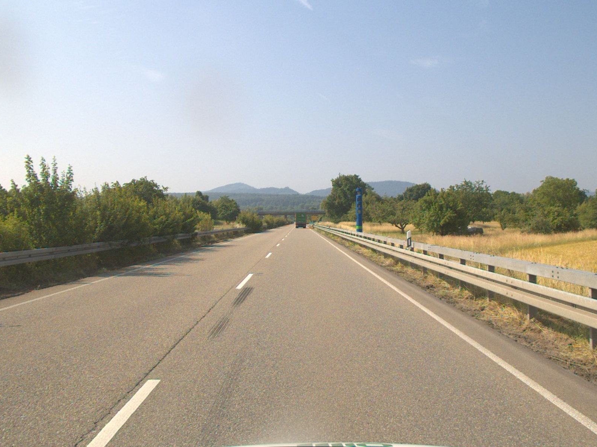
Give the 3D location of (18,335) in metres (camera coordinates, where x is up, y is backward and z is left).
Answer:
(-1.40, -8.04, 3.70)

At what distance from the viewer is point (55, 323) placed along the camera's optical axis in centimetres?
896

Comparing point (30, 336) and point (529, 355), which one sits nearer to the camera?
point (529, 355)

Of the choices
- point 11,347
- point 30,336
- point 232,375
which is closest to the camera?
point 232,375

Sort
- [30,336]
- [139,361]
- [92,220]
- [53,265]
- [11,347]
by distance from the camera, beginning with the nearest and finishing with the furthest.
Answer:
[139,361], [11,347], [30,336], [53,265], [92,220]

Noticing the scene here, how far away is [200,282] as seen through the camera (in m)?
14.9

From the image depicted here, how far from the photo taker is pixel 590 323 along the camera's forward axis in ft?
22.1

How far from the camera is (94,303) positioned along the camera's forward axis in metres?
11.2

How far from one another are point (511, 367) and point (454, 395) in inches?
55.2

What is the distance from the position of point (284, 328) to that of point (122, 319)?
2.59 metres

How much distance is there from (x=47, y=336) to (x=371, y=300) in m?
6.18

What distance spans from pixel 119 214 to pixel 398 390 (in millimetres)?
18261

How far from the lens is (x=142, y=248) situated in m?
26.5

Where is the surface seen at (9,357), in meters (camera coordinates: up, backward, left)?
(-1.42, -6.75, 3.19)

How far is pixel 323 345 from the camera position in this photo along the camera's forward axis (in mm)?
7534

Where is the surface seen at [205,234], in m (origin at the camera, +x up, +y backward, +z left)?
(-0.75, -43.87, 6.75)

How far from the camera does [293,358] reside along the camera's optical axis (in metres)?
6.84

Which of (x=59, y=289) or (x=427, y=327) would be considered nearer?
(x=427, y=327)

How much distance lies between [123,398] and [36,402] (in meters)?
0.70

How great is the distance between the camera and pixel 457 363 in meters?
6.61

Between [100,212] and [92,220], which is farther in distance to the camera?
[100,212]

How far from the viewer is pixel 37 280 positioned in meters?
15.7

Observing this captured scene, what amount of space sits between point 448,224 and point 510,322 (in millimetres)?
62732
